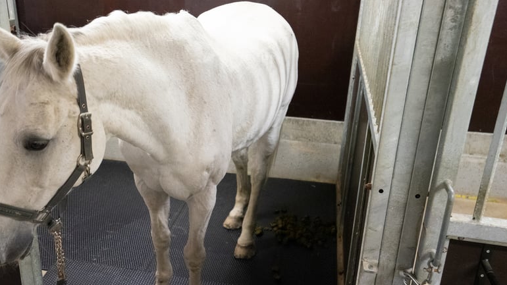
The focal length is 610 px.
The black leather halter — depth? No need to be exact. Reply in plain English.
The camera is separated from the black leather halter by 2.0 metres.
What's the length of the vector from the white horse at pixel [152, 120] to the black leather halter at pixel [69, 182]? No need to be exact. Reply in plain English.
The distance of the white horse at pixel [152, 120] from the black leather halter at pixel [69, 182] is about 0.4 metres.
